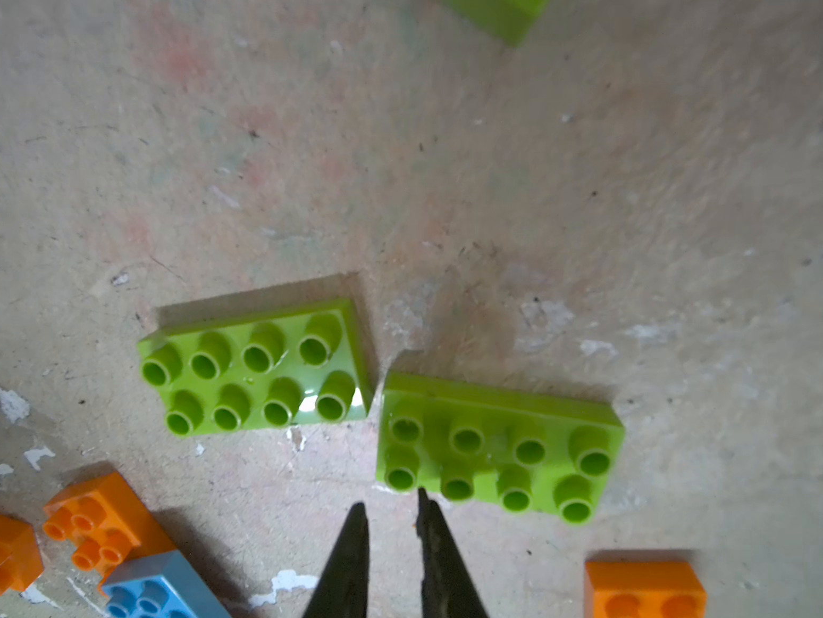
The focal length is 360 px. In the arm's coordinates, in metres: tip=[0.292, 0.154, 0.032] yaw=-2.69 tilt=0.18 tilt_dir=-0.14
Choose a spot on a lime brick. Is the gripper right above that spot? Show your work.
Lime brick: at (498, 447)
Where the gripper would land: (398, 495)
Gap right in the picture: about 0.026 m
Gap up in the picture: about 0.017 m
Picture right, in the arm's axes = (cos(yaw), sin(yaw)) = (cos(-2.69), sin(-2.69)) = (-0.900, -0.436)
Picture up, in the arm's axes = (-sin(yaw), cos(yaw)) = (0.436, -0.900)
Move = gap right * picture right + gap up * picture up = 0.026 * (-0.900, -0.436) + 0.017 * (0.436, -0.900) = (-0.016, -0.027) m
Target = tip + move = (0.292, 0.154) + (-0.016, -0.027) = (0.276, 0.127) m
Distance to move = sqrt((-0.016)^2 + (-0.027)^2) = 0.031 m
Lined up (within 0.02 m)? 0.031 >= 0.02, so no
